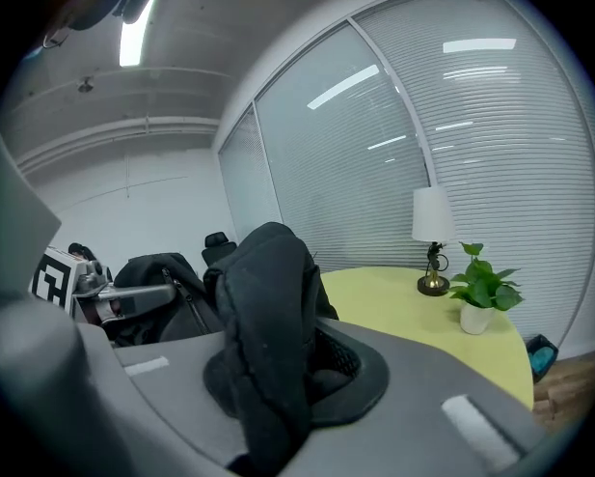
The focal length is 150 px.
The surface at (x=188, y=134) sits 178.0 centimetres from the camera.
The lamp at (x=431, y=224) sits 36.3 centimetres from the camera.
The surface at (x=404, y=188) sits 60.5 centimetres from the camera.
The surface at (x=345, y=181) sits 81.0 centimetres from the camera.
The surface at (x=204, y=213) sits 193.7 centimetres from the camera.
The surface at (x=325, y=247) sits 104.3 centimetres from the camera.
